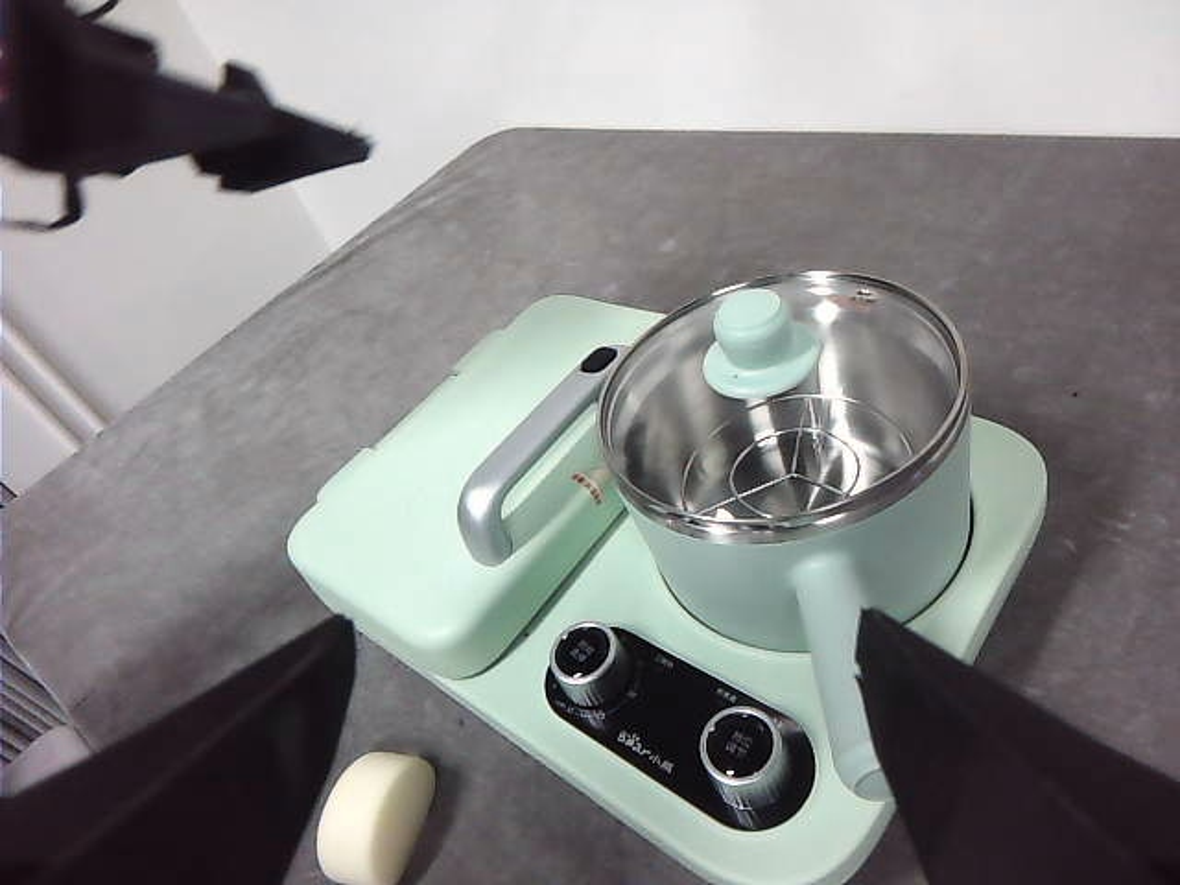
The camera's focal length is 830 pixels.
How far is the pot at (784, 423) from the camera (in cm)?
40.2
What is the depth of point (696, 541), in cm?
32.7
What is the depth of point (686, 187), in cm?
81.7
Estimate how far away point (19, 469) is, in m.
1.45
